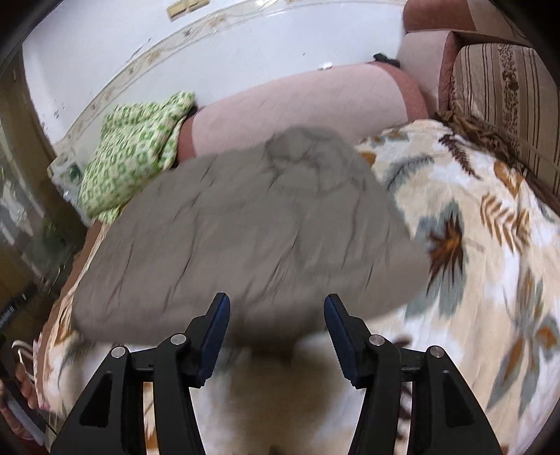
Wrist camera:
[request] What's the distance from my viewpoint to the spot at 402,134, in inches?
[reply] 17.4
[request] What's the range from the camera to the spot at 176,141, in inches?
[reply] 22.9
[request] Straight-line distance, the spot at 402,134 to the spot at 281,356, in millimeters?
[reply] 567
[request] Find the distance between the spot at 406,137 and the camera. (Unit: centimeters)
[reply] 43.1
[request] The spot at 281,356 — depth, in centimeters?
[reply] 19.7
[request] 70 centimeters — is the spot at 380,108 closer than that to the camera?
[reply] yes
